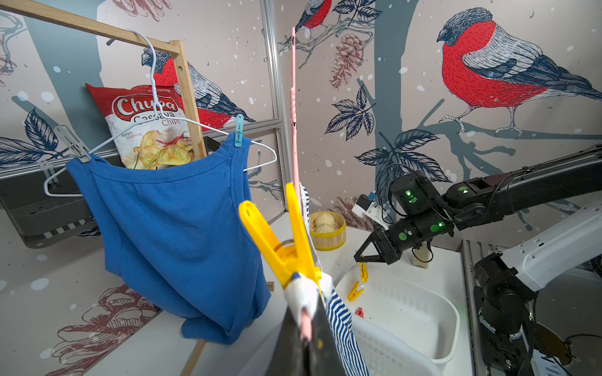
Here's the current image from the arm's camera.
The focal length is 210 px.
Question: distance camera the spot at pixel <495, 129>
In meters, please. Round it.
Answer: About 0.60 m.

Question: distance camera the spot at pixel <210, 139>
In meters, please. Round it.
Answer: About 0.63 m.

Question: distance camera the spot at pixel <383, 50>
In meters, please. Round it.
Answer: About 0.68 m.

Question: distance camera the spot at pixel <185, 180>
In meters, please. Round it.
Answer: About 0.38 m.

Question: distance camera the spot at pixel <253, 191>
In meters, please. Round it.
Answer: About 0.95 m.

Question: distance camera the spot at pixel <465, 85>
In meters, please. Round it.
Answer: About 0.61 m.

